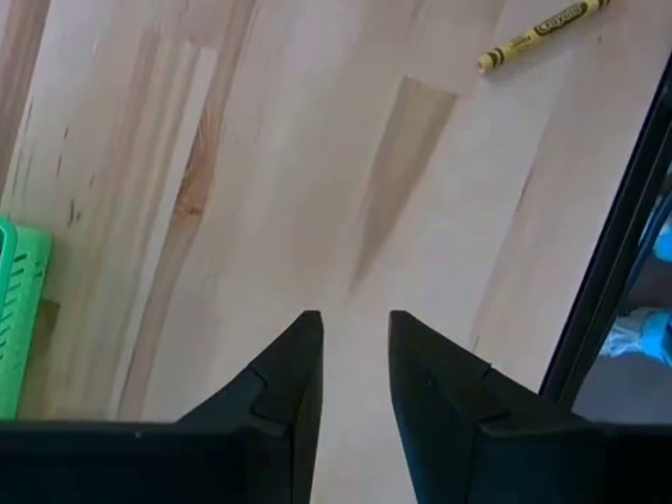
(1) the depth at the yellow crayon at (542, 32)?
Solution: Approximately 9.3 inches.
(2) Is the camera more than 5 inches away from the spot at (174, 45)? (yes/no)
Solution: Yes.
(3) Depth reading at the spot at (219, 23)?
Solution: The spot at (219, 23) sits about 9.0 inches away.
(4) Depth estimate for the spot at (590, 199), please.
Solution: Its depth is about 10.0 inches.
